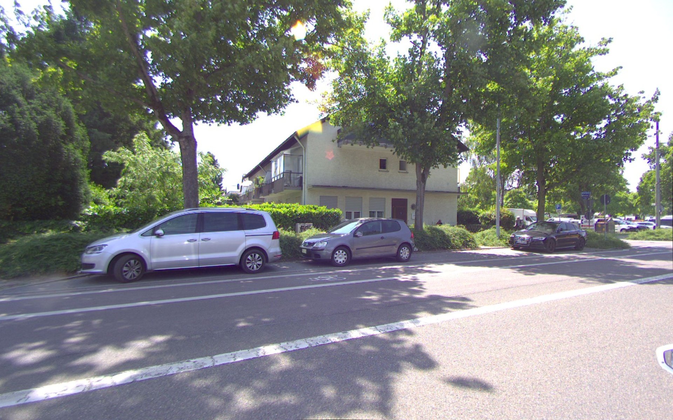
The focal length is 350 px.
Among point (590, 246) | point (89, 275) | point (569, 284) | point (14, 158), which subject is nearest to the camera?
point (569, 284)

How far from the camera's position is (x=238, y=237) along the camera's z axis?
9.10 meters

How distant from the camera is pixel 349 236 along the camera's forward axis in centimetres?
1090

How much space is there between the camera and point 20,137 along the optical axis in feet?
37.1

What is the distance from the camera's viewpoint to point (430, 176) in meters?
25.8

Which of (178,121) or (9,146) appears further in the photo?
(9,146)

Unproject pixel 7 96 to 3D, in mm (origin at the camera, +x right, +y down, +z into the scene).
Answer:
(-11085, -3735, 11545)

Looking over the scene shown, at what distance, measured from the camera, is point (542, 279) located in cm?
795

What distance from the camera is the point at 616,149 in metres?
21.8

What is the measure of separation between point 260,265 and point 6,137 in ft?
34.6

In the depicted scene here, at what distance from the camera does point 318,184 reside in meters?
21.3

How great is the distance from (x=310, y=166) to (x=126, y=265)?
1526cm

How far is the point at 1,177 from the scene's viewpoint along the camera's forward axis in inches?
446

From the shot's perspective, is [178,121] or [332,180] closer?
[178,121]

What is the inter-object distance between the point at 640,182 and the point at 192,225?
49.7 metres

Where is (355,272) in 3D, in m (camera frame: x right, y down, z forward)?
(0.43, 1.54, 9.24)

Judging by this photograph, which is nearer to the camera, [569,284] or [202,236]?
[569,284]

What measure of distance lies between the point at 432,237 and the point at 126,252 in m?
12.2

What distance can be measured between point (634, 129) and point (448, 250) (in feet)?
43.5

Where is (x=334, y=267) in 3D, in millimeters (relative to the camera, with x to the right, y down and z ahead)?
(-119, 1545, 10158)

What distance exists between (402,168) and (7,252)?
2129cm

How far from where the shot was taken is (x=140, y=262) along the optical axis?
819 centimetres

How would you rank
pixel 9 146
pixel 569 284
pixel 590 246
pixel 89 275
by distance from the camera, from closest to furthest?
1. pixel 569 284
2. pixel 89 275
3. pixel 9 146
4. pixel 590 246
